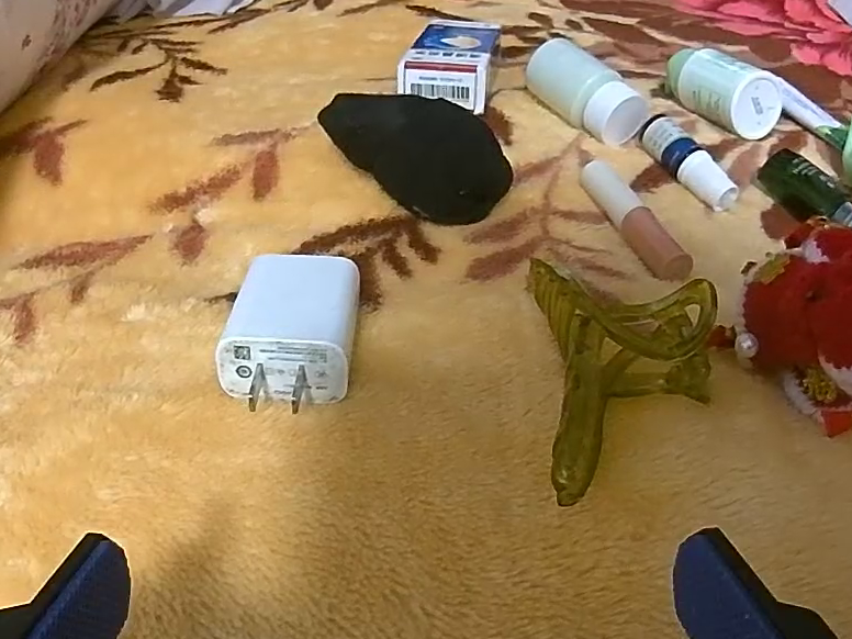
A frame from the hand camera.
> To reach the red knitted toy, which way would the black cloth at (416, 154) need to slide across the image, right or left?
Right.
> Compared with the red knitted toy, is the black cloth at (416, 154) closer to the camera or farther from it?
Farther.
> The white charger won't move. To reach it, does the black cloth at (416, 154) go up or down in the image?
Down.
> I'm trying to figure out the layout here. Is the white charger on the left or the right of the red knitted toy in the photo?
Left.
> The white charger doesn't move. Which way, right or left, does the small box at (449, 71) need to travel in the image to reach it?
Left.
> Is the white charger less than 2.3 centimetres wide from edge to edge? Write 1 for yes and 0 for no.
0
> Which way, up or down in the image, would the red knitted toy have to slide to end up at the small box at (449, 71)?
Up.
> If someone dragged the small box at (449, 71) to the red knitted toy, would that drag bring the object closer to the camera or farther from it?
Closer.
